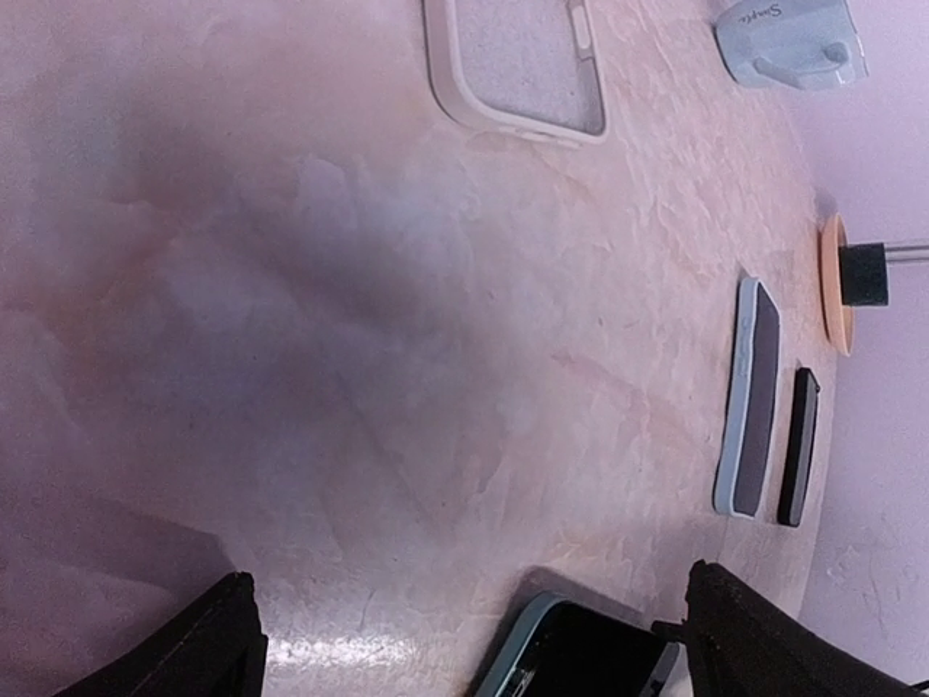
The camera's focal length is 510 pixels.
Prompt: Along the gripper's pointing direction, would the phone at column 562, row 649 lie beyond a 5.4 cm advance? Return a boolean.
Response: false

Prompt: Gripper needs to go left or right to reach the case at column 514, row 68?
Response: right

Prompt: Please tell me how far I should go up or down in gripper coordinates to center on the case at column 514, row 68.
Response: up 10.3 cm

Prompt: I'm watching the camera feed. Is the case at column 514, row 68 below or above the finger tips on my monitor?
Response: above

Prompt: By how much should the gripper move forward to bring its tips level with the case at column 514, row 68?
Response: 11.3 cm

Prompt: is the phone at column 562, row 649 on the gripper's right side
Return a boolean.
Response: true

